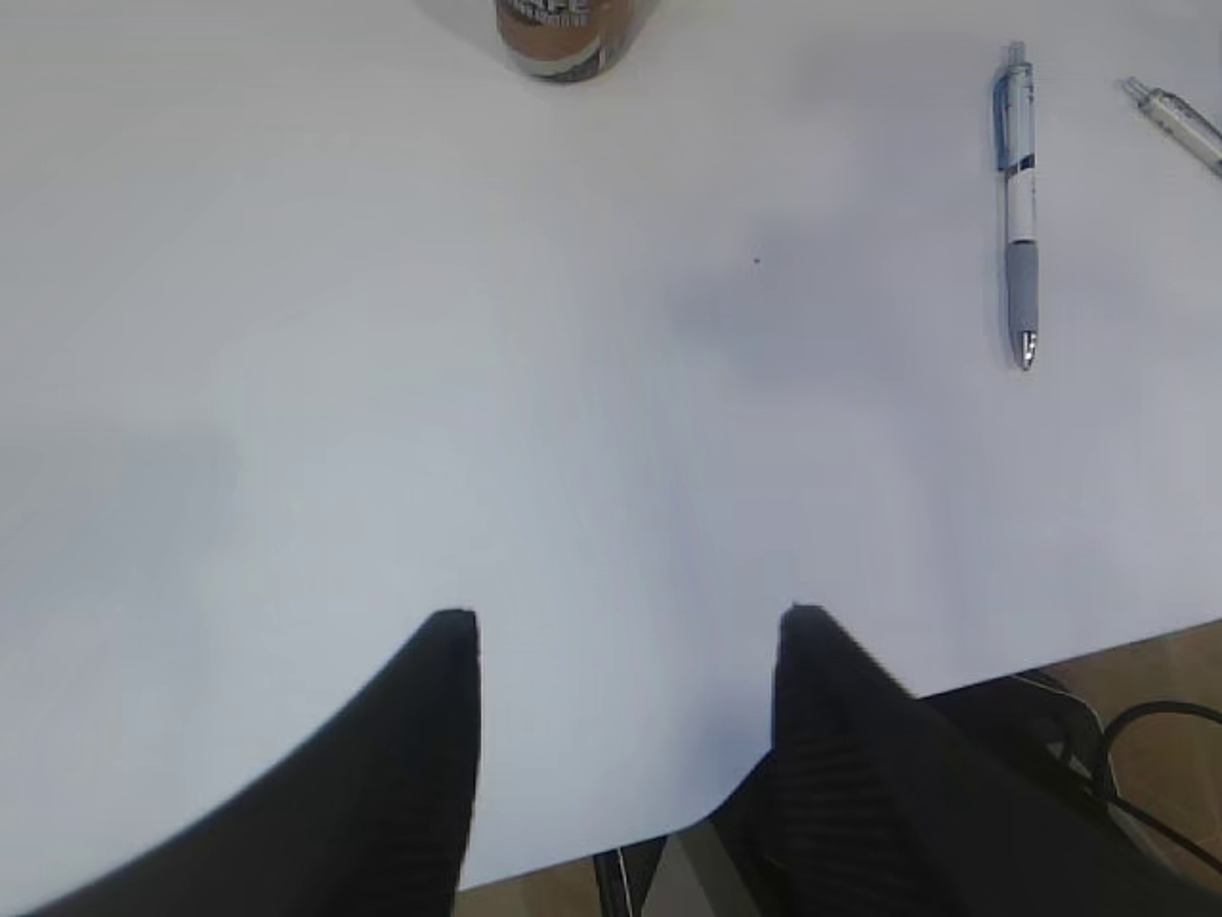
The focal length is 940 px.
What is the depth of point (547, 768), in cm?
36.7
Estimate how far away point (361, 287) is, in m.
0.39
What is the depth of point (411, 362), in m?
0.39
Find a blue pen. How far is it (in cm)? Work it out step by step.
Pixel: (1022, 191)
Opposite edges: (1012, 44), (1021, 367)
Size in pixels = sqrt((1021 - 1012)**2 + (367 - 44)**2) = 323 px
True size ~ 15.0 cm
Distance = focal length * true size / size in pixels = 940 * 15.0 / 323 = 43.7 cm
